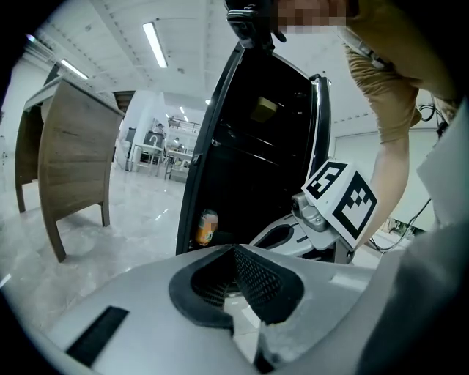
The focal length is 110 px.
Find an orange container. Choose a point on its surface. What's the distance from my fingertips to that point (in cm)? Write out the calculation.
Where the fingertips would meet: at (240, 238), depth ≈ 11.0 cm
Orange container: at (207, 228), depth ≈ 33.9 cm
Ahead = object depth − fingertip depth = 33.9 − 11.0 = 22.9 cm
Right of the fingertips ≈ -8.7 cm
Down from the fingertips ≈ 7.9 cm
Total distance = √(ahead² + right² + down²) = √(22.9² + (-8.7)² + 7.9²) = 25.7 cm
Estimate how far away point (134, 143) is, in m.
2.378
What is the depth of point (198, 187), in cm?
26.4
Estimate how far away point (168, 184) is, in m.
2.341
